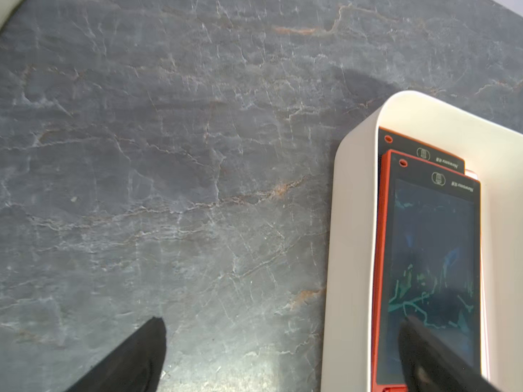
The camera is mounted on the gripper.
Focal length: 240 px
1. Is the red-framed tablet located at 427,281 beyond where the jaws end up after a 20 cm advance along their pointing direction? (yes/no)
No.
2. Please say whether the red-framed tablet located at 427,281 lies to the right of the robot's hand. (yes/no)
Yes.
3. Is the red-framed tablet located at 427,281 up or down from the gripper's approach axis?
Down.
